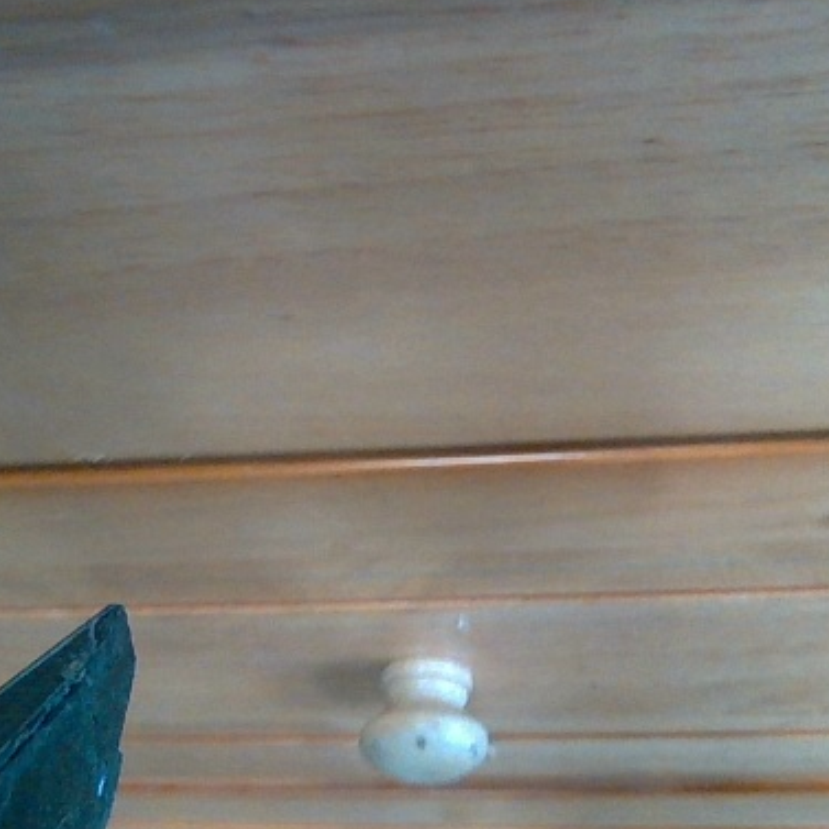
[request] How far away from the viewer does the round knob at (423, 742) sit?
a: 6.4 in
b: 13.5 in
c: 3.0 in
[reply] a
[request] sideways and vertical correction to aim the gripper at the round knob at (423, 742)?
a: 0.2 in left / 2.4 in up
b: 0.2 in left / 2.4 in down
[reply] b
